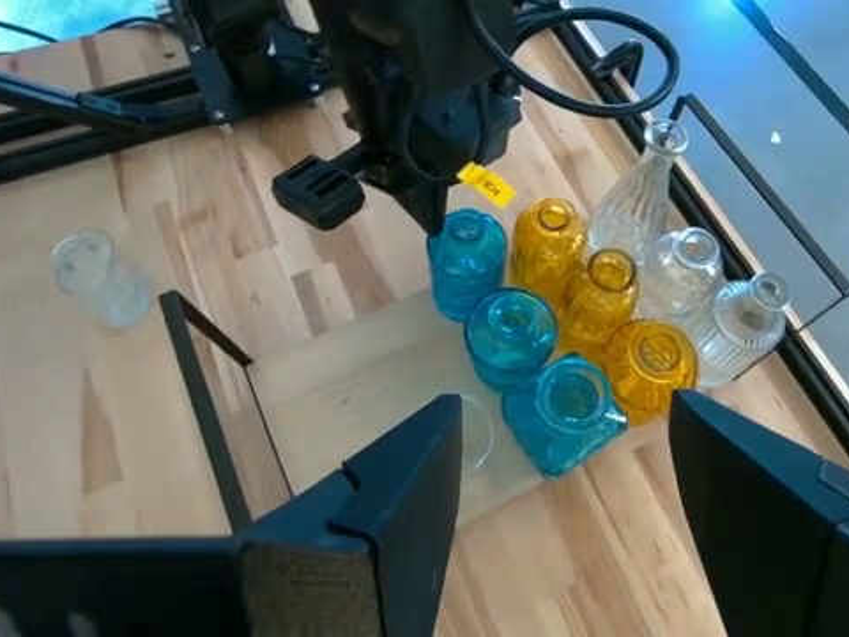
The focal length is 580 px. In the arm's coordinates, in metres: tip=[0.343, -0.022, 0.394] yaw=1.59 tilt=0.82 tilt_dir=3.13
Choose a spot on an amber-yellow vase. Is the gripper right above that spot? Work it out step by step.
Amber-yellow vase: at (646, 361)
Going straight down, the gripper lands at: (509, 560)
Offset right in the image ≈ 0.091 m
Offset up in the image ≈ 0.120 m
Image right, in the arm's axes = (cos(yaw), sin(yaw)) = (cos(1.59), sin(1.59)) = (-0.019, 1.000)
Image up, in the arm's axes = (-sin(yaw), cos(yaw)) = (-1.000, -0.019)
Move = offset right × image right + offset up × image up = 0.091 × (-0.019, 1.000) + 0.120 × (-1.000, -0.019) = (-0.122, 0.089) m
Goal = tip + move = (0.343, -0.022) + (-0.122, 0.089) = (0.221, 0.067) m
Distance to move = √((-0.122)² + 0.089²) = 0.151 m
Lined up (within 0.02 m)? 0.151 ≥ 0.02, so no
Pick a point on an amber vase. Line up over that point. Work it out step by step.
Amber vase: at (598, 301)
Going straight down, the gripper lands at: (509, 560)
Offset right in the image ≈ 0.060 m
Offset up in the image ≈ 0.167 m
Image right, in the arm's axes = (cos(yaw), sin(yaw)) = (cos(1.59), sin(1.59)) = (-0.019, 1.000)
Image up, in the arm's axes = (-sin(yaw), cos(yaw)) = (-1.000, -0.019)
Move = offset right × image right + offset up × image up = 0.060 × (-0.019, 1.000) + 0.167 × (-1.000, -0.019) = (-0.168, 0.057) m
Goal = tip + move = (0.343, -0.022) + (-0.168, 0.057) = (0.175, 0.035) m
Distance to move = √((-0.168)² + 0.057²) = 0.177 m
Lined up before moving (within 0.02 m)? 0.177 ≥ 0.02, so no
